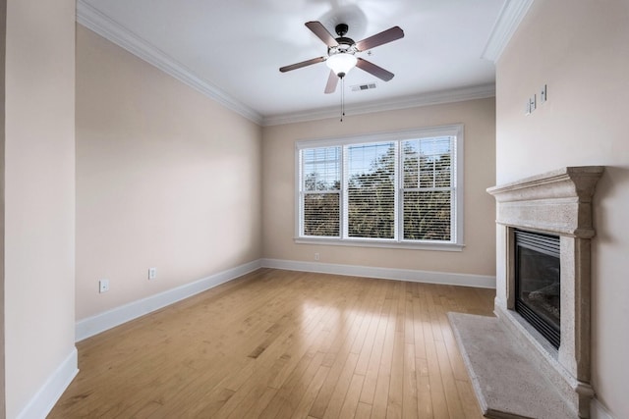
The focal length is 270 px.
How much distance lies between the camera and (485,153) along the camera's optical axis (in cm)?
405

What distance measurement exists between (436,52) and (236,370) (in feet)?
12.5

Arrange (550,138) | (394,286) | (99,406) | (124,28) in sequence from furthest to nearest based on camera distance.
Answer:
(394,286) → (124,28) → (550,138) → (99,406)

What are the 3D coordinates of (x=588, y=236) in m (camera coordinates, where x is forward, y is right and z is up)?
(1.52, 1.56, -0.16)

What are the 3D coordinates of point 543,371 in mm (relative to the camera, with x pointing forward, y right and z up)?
(1854, 1593, -1126)

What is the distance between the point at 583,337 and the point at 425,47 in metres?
2.98

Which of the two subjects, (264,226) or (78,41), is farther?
(264,226)

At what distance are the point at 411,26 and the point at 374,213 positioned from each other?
278 centimetres

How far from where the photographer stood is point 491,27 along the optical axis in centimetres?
268

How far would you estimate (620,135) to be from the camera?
1329mm

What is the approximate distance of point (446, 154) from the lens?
14.0ft

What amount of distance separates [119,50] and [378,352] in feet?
12.7

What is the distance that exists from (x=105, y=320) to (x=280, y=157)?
3.69 meters

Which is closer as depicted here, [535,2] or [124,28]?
[535,2]

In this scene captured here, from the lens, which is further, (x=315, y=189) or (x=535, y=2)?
(x=315, y=189)

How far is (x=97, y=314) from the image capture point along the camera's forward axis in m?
2.58

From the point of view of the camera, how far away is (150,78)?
312cm

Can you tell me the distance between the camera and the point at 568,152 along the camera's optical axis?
172cm

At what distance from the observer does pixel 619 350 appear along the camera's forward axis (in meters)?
1.31

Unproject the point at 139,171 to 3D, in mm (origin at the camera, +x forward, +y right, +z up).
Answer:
(2973, -1952, 427)

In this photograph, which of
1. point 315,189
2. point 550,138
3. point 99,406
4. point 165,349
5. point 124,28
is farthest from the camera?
point 315,189

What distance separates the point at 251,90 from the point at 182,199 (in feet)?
6.49

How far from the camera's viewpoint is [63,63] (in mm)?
1788
